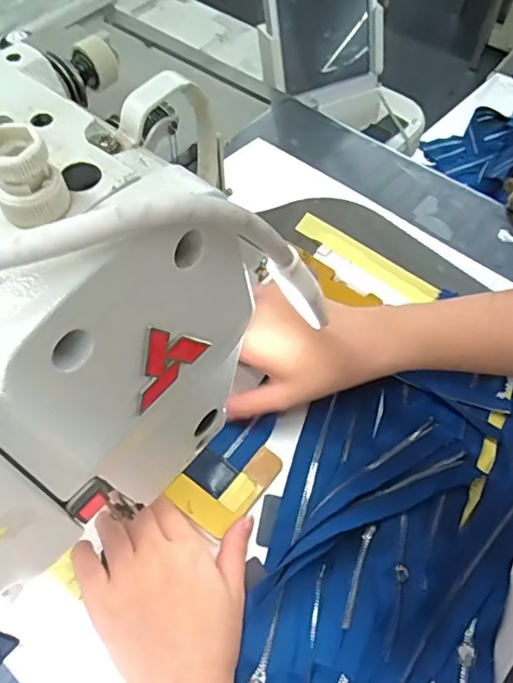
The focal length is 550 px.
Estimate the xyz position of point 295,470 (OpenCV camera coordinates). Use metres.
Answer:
(0.027, 0.092, 0.388)

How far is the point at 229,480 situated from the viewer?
0.38 m

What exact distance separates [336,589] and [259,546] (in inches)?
2.21

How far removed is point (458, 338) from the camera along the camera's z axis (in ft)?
1.20

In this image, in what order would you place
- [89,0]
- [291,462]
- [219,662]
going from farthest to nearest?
[89,0]
[291,462]
[219,662]

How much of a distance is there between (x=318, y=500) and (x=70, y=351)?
24.9cm

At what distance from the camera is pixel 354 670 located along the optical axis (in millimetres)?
316

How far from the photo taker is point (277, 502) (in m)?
0.38

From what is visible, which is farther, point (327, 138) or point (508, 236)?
point (327, 138)

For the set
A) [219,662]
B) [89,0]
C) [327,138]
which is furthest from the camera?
[89,0]

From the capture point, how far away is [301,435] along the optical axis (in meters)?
0.40

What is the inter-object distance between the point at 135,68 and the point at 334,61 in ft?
0.84

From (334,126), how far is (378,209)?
0.429ft

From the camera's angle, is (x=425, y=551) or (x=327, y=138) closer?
(x=425, y=551)

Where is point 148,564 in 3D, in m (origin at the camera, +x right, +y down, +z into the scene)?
(-0.060, 0.126, 0.302)

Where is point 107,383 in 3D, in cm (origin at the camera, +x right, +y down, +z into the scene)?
(-5.1, 1.5, 18.5)

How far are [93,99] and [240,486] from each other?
55.1cm

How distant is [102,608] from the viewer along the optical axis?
28.5cm

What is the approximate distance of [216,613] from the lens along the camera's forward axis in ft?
0.97

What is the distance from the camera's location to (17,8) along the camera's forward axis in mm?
864

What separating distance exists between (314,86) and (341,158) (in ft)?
0.75

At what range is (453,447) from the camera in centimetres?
39.1
